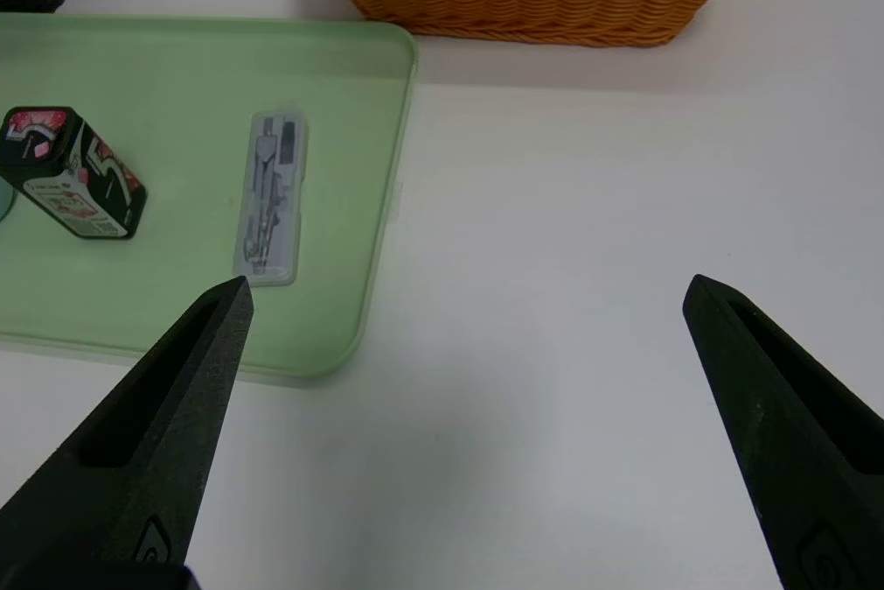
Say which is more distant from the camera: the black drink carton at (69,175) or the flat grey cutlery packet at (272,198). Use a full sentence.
Out of the black drink carton at (69,175) and the flat grey cutlery packet at (272,198), the one further from the camera is the flat grey cutlery packet.

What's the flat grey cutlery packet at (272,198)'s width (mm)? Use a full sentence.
The width of the flat grey cutlery packet at (272,198) is 37 millimeters.

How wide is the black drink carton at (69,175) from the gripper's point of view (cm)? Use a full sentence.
The real width of the black drink carton at (69,175) is roughly 5.3 centimeters.

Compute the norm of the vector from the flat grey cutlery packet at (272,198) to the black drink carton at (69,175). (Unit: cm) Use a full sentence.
The Euclidean distance from the flat grey cutlery packet at (272,198) to the black drink carton at (69,175) measures 11.0 centimeters.

